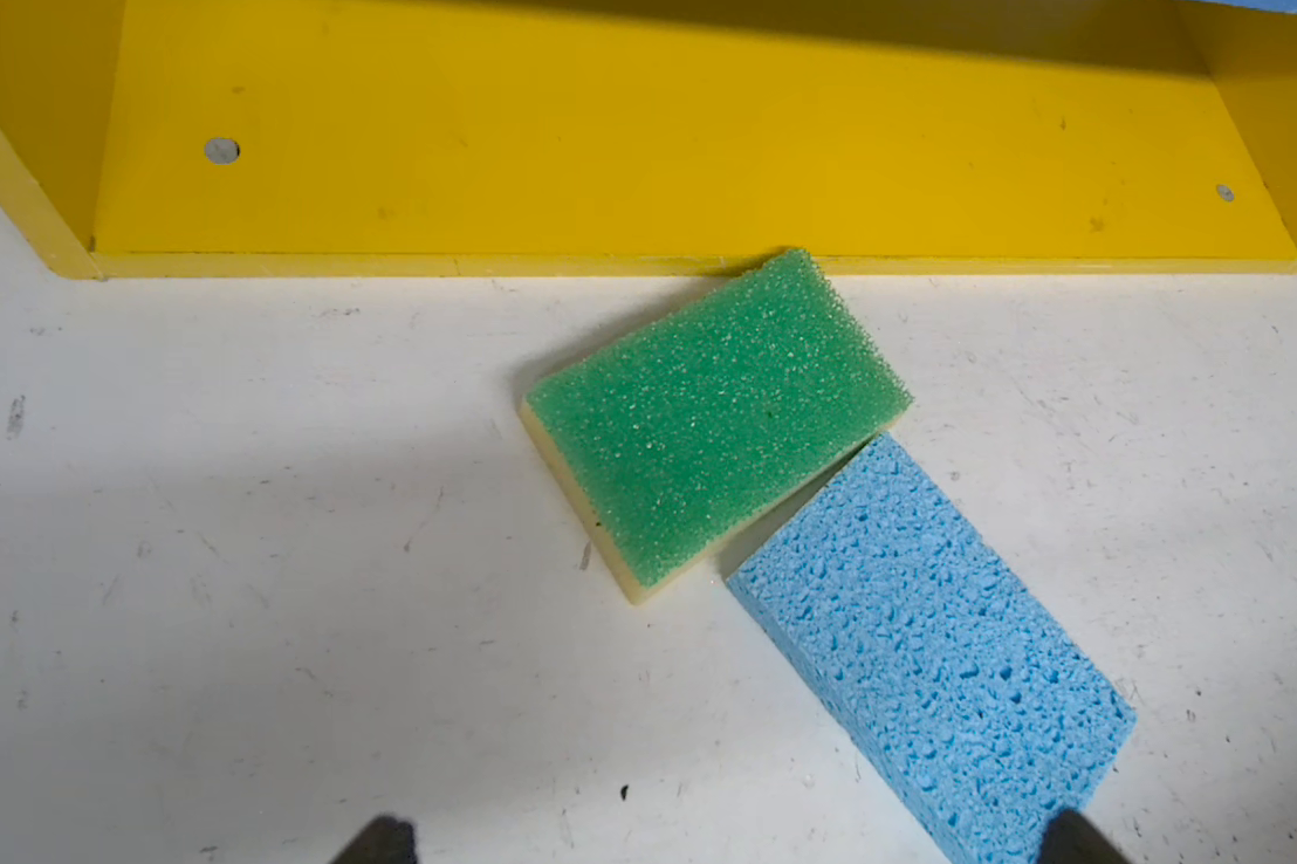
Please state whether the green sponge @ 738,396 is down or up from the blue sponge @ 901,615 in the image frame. Up.
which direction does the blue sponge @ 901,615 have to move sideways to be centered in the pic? Left.
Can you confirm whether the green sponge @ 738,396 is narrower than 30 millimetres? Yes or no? No.
